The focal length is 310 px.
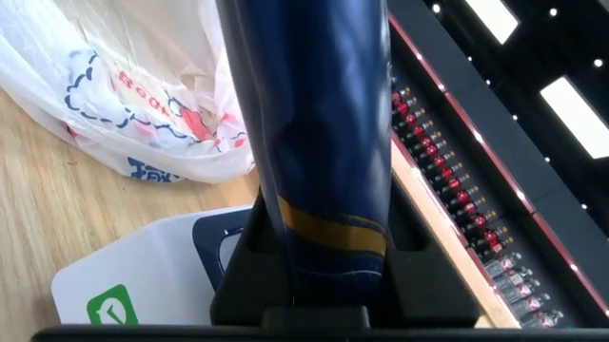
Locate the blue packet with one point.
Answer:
(319, 123)

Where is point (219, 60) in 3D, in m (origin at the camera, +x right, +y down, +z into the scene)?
(-0.097, -0.134, 0.366)

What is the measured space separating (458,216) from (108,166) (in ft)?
7.629

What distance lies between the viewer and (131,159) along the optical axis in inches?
7.38

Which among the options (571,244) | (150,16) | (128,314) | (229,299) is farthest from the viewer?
(571,244)

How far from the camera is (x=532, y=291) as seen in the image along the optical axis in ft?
6.694

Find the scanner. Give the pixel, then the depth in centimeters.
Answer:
(143, 284), 10.9 centimeters

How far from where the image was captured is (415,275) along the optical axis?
70 mm

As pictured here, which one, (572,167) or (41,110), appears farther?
(572,167)

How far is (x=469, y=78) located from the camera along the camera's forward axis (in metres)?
2.340

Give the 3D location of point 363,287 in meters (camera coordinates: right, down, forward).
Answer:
(0.014, 0.026, 0.069)

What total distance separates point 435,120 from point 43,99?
2.422m

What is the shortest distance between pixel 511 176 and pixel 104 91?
95.90 inches

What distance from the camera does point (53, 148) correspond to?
163 mm

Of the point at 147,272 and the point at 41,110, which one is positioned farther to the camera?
the point at 41,110

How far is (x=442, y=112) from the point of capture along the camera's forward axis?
227.6cm

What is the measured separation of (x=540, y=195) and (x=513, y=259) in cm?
49.0

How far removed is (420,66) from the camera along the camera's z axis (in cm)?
230.1

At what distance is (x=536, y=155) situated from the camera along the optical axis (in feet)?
7.116
